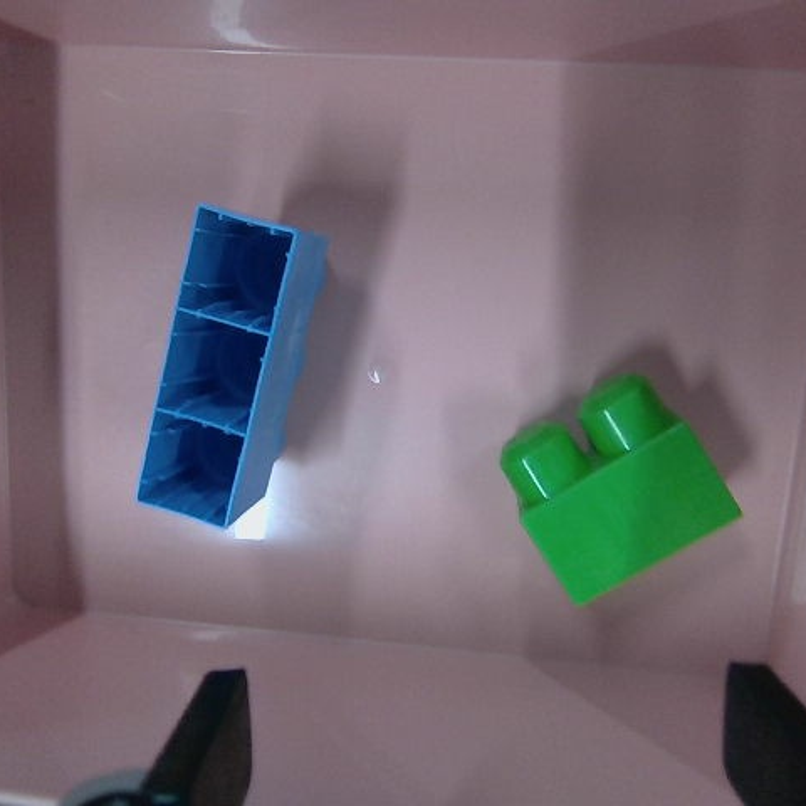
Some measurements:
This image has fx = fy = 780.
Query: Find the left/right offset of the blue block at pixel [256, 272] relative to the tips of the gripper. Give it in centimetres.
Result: left: 7 cm
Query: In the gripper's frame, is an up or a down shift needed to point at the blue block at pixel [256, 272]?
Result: up
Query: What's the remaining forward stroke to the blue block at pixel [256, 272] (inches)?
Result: 4 in
